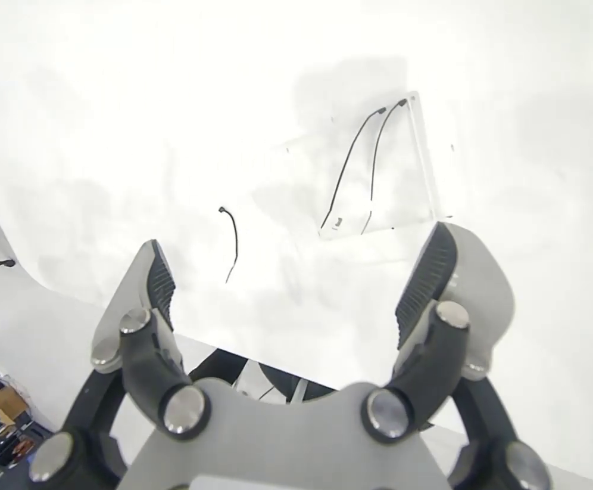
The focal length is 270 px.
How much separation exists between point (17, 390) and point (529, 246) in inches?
180.07

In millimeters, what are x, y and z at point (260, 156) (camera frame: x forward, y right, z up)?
(200, -28, 70)

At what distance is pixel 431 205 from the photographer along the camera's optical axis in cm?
18.2

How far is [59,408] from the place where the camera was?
9.043ft

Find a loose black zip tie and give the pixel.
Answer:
(236, 239)

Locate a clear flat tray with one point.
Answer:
(424,167)

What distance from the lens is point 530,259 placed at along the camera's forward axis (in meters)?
0.182

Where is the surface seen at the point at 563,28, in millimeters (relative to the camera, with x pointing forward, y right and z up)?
(123, 128, 104)

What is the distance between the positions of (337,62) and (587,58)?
0.399 ft

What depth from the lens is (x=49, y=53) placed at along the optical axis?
20.9cm

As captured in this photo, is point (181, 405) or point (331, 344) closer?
point (181, 405)

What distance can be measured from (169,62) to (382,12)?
15.1cm

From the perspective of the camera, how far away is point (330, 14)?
144 mm

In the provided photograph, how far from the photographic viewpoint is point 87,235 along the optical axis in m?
0.316

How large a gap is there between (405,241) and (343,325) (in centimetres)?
10.6

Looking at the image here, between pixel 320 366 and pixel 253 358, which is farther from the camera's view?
pixel 253 358

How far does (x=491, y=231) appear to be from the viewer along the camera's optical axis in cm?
17.9

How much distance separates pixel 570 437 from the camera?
0.809ft

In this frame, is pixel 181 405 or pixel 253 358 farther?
pixel 253 358
